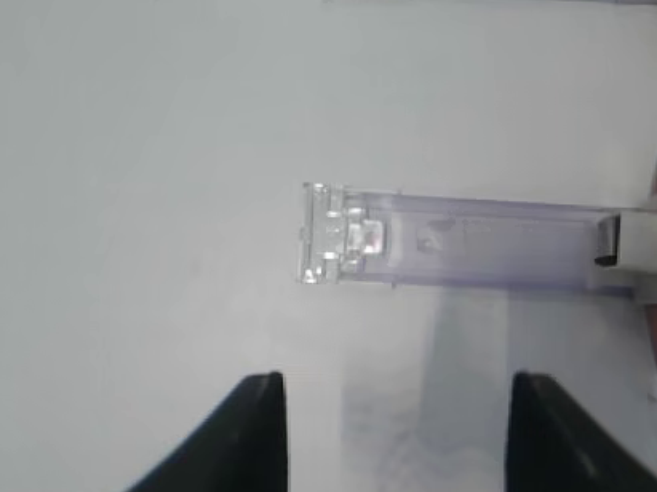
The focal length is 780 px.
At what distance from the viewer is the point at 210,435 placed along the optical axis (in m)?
0.097

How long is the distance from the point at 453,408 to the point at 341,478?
49 mm

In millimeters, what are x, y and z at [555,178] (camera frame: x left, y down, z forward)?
(-86, -26, 291)

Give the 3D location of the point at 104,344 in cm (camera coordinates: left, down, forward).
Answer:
(8.3, 3.7, 30.4)

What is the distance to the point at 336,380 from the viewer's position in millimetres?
295

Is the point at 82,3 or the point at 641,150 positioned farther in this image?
the point at 82,3

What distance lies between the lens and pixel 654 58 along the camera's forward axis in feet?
0.957

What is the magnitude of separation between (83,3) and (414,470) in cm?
21.9

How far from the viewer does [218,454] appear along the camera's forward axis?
9.2cm

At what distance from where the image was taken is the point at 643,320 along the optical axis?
0.284 m

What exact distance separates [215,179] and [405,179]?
7.3cm

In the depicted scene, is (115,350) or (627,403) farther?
(115,350)

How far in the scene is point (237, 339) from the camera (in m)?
0.299

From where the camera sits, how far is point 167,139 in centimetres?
30.7

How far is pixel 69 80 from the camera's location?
31.3 cm

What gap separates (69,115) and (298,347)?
12.6 cm

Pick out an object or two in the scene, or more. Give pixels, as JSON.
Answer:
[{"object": "clear rack", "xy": [465, 235]}]
